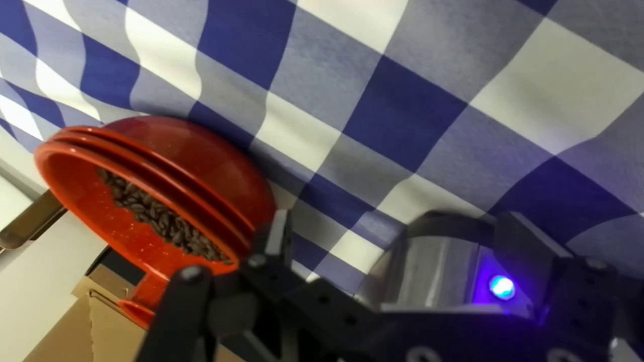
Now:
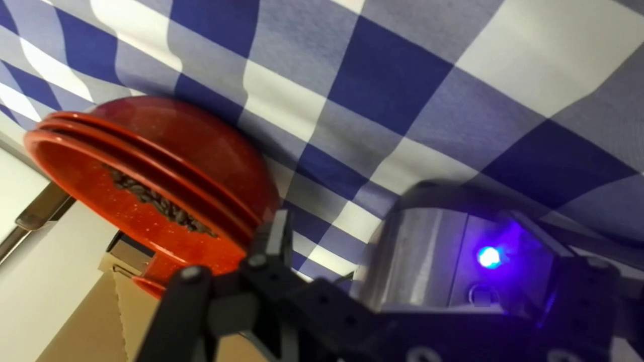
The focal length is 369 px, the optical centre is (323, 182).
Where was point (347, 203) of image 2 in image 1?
[347, 232]
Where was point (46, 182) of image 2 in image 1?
[29, 202]
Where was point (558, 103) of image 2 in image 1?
[564, 143]
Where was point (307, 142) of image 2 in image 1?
[315, 171]
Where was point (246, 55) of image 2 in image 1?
[267, 87]
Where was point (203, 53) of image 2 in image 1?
[223, 82]
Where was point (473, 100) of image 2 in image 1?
[484, 138]
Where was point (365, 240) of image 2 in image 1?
[365, 270]
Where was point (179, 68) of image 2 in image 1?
[196, 96]
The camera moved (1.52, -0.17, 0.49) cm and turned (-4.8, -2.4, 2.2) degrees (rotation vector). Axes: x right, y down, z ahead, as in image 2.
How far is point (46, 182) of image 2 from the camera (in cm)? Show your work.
Match in image 1: (29, 202)
Lens distortion: small
Without the rotation = (29, 202) rotated by (4.8, 2.4, -2.2) degrees = (54, 182)
Disparity in x = 54 - 46 = 8 px, too small to triangulate
Depth by eye ~ 101.9 cm
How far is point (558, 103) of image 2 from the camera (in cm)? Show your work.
Match in image 1: (564, 143)
Lens distortion: small
Without the rotation = (564, 143) rotated by (4.8, 2.4, -2.2) degrees = (588, 100)
Disparity in x = 588 - 558 = 30 px
Pixels from centre = 588 - 323 = 265 px
Depth = (focal length * move right - pixels from centre * move ahead) / disparity = (369 * 1.52 - 265 * 0.49) / 30 = (560.88 - 129.85) / 30 = 431.03 / 30 = 14.4 cm
